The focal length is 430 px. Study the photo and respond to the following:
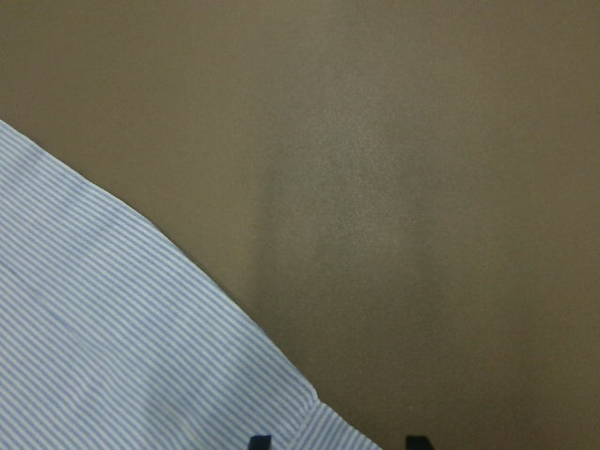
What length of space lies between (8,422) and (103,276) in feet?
0.208

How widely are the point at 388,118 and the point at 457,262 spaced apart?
0.077 metres

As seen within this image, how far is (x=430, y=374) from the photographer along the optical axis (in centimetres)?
16.7

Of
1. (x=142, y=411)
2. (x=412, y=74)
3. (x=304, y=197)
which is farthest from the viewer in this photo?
(x=412, y=74)

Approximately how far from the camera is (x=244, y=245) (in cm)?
18.9

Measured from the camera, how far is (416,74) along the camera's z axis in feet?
0.727

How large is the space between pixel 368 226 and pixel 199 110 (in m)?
0.103

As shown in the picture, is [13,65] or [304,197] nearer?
[304,197]

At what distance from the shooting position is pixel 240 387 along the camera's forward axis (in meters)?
0.167

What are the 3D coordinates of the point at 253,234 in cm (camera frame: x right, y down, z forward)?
(-2.1, 0.5, 19.1)

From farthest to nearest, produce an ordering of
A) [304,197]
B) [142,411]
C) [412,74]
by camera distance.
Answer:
[412,74]
[304,197]
[142,411]

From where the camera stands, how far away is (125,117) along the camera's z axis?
21.6 cm

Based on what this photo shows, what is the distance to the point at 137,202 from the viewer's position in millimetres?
198

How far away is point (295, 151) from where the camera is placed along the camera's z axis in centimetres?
20.6

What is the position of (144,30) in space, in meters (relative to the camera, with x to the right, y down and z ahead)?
(-0.086, -0.106, 0.237)

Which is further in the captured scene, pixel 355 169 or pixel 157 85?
pixel 157 85

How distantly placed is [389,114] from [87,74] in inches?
6.21

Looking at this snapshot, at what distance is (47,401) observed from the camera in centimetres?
16.7

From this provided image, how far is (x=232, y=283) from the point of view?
18.3 centimetres

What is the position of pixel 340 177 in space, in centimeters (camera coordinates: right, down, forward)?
(1.8, -2.1, 20.0)

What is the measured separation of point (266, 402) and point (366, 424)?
38 millimetres

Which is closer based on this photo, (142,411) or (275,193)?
(142,411)

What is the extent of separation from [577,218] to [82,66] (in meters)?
0.254
